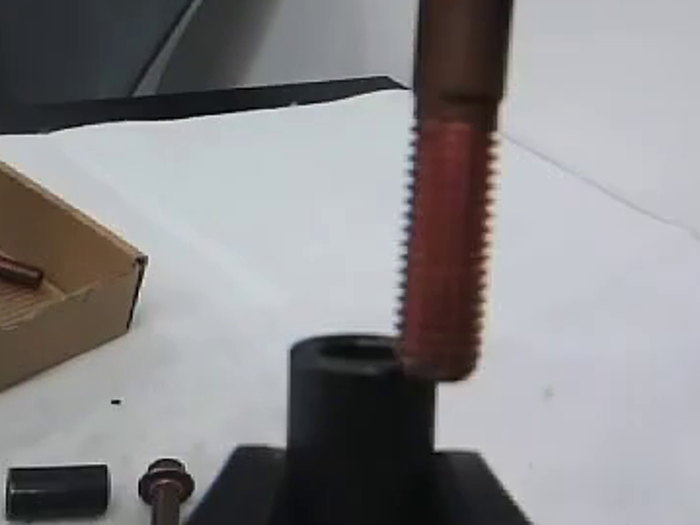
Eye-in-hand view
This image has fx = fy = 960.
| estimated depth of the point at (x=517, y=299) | 22.0 inches. |
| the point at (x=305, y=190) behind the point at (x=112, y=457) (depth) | 9.9 inches. |
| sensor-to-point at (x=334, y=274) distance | 21.0 inches. |
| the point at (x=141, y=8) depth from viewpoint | 34.7 inches. |
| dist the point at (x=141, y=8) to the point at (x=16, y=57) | 8.1 inches. |
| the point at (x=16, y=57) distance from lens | 39.9 inches. |
